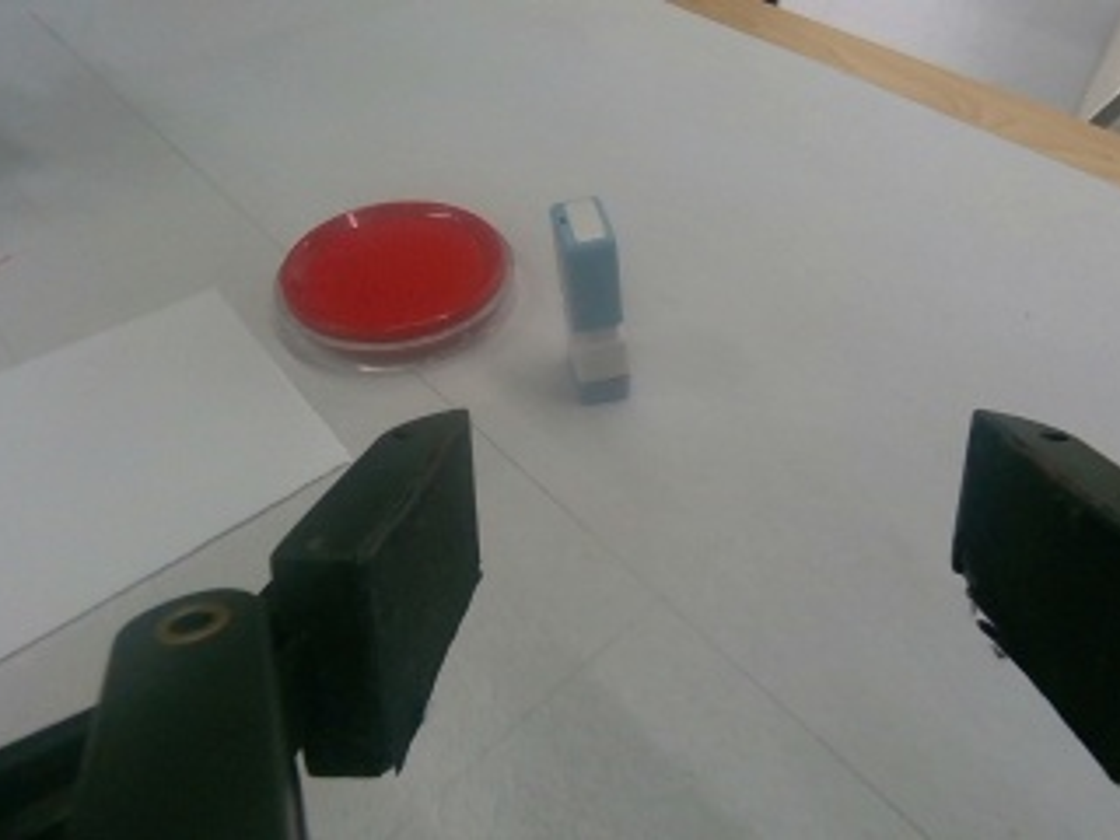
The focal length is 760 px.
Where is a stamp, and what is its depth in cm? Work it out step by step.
Position in the image: (586, 299)
Edge pixels: (564, 304), (620, 297)
Size in pixels = √((620 − 564)² + (304 − 297)²) = 56 px
Actual size ≈ 1.5 cm
Depth = focal length × actual size ÷ size in pixels = 760 × 1.5 ÷ 56 = 20.4 cm
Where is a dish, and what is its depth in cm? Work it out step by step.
Position in the image: (397, 271)
Edge pixels: (278, 276), (509, 276)
Size in pixels = 509 − 278 = 231 px
Actual size ≈ 7.7 cm
Depth = focal length × actual size ÷ size in pixels = 760 × 7.7 ÷ 231 = 25.3 cm
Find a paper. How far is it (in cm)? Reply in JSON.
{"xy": [64, 474], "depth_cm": 21.4}
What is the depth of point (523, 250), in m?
0.291
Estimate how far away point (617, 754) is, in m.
0.167
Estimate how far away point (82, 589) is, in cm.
18.9
